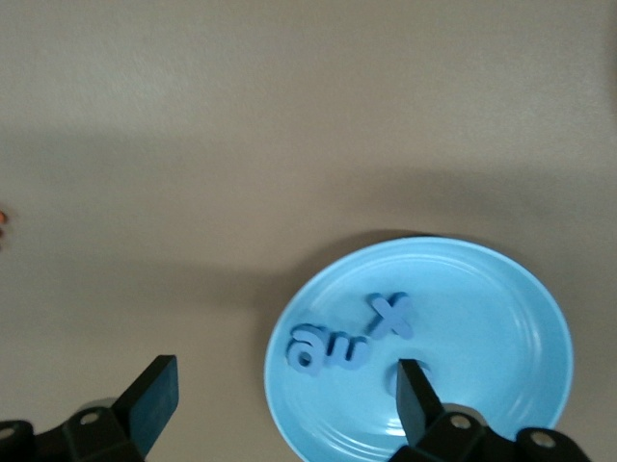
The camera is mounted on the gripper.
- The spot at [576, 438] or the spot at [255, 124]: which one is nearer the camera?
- The spot at [255, 124]
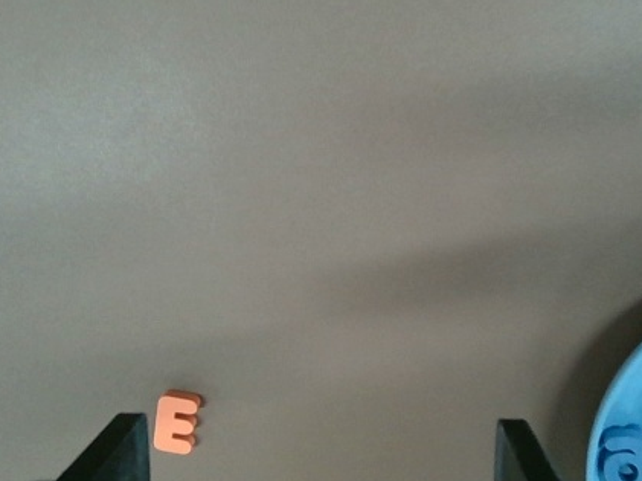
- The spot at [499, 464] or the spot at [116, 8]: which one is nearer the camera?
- The spot at [499, 464]
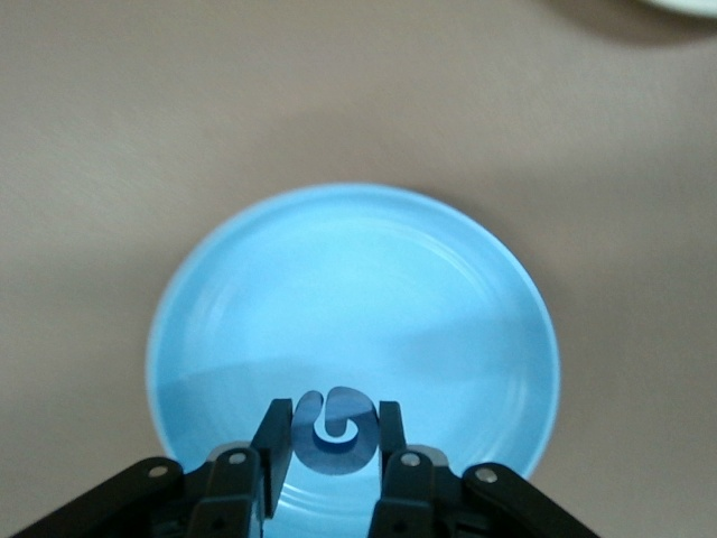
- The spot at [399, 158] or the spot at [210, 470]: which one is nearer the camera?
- The spot at [210, 470]
